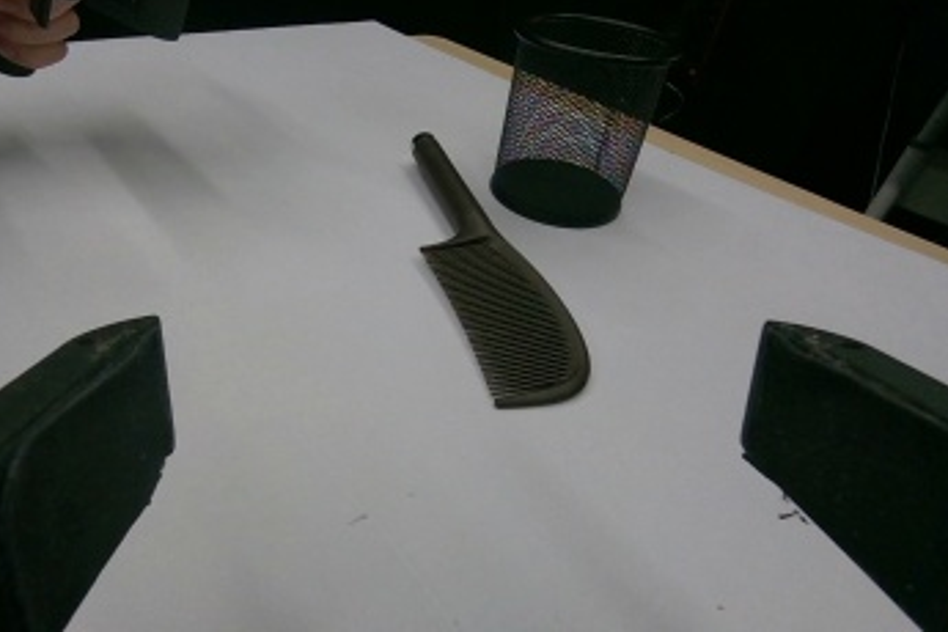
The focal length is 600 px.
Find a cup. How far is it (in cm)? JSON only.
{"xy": [594, 61], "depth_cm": 29.2}
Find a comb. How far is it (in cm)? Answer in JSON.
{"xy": [520, 331], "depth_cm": 26.0}
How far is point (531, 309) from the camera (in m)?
0.269
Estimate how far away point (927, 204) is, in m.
1.359
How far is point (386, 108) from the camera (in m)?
0.477
